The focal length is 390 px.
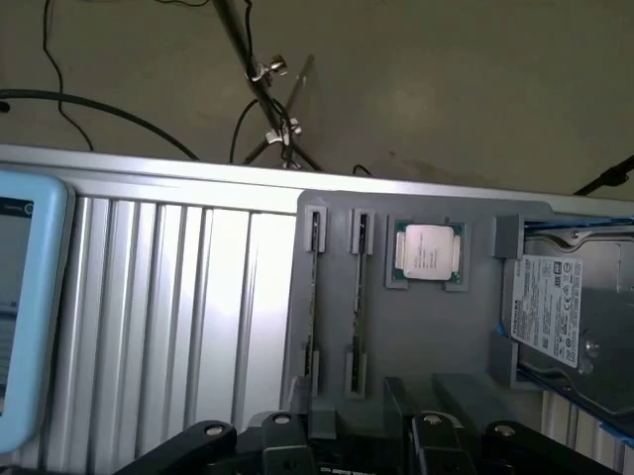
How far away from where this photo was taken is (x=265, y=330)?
32.5 centimetres

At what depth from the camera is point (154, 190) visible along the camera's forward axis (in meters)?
0.33

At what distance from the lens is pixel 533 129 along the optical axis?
1196 millimetres

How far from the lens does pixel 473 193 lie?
31.8 centimetres

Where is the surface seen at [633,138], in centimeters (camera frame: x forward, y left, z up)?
(119.4, -98.2, 32.2)

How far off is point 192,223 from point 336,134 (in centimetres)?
93.3

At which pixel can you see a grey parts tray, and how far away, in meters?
(426,337), 0.315 meters

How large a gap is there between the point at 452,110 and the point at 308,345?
1.10 metres

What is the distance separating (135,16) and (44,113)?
414 mm

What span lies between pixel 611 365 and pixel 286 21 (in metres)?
1.26

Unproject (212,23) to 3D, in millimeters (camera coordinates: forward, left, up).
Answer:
(1194, 320, 677)

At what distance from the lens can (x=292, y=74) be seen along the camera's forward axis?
46.89 inches

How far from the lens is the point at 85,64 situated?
119.3 cm

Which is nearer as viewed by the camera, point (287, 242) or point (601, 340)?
point (601, 340)

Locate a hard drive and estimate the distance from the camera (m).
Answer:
[560,308], 0.234 m

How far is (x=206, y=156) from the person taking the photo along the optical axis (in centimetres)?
118.3

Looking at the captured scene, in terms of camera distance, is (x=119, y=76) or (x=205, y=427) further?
(x=119, y=76)

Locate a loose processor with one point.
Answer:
[428, 250]

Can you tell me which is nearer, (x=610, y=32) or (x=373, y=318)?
(x=373, y=318)

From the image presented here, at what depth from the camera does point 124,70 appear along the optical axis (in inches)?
46.91
